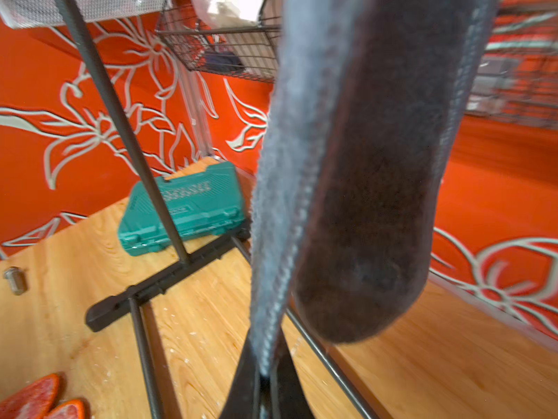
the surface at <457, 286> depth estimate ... 38.0 centimetres
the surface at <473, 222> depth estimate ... 32.7 centimetres
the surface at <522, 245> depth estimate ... 30.2 centimetres
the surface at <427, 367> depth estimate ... 29.1 centimetres
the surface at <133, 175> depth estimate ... 63.8 centimetres
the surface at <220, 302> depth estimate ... 36.3 centimetres
